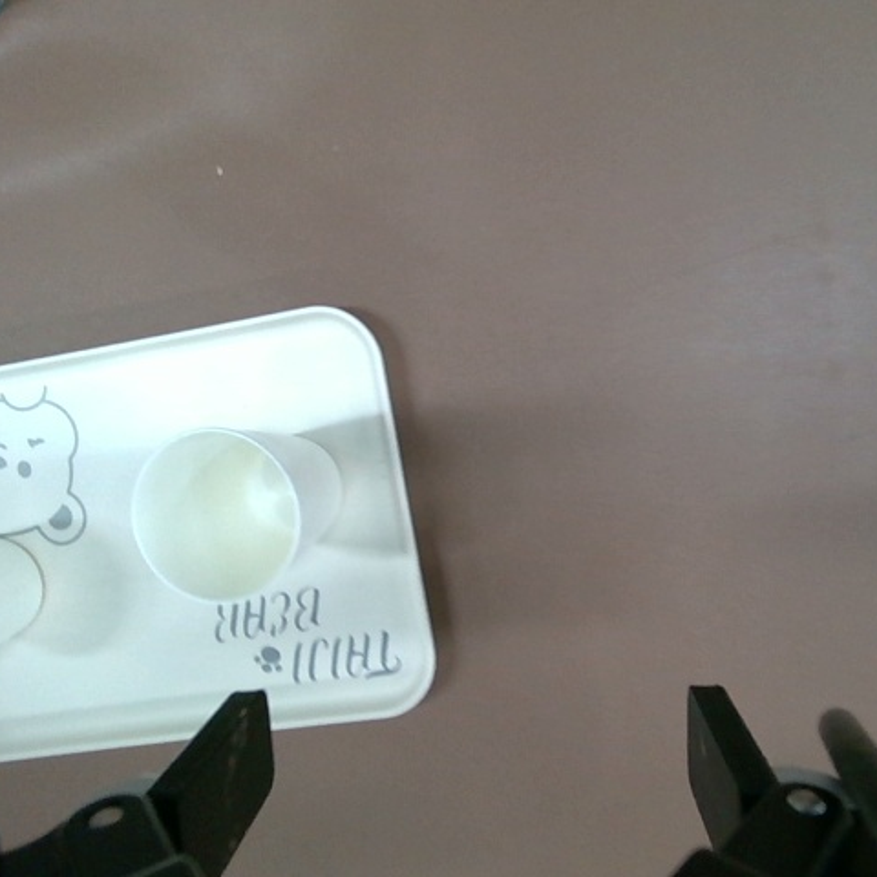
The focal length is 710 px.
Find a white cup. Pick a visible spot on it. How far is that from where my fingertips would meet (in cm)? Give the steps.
Where the fingertips would meet: pixel (478, 699), depth ≈ 16.4 cm
White cup: pixel (231, 503), depth ≈ 38.6 cm
Ahead = object depth − fingertip depth = 38.6 − 16.4 = 22.2 cm
Right of the fingertips ≈ -15.0 cm
Down from the fingertips ≈ -2.6 cm
Total distance = √(ahead² + right² + down²) = √(22.2² + (-15.0)² + (-2.6)²) = 26.9 cm
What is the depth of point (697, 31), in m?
0.345
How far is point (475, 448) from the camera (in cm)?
37.4
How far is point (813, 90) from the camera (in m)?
0.342
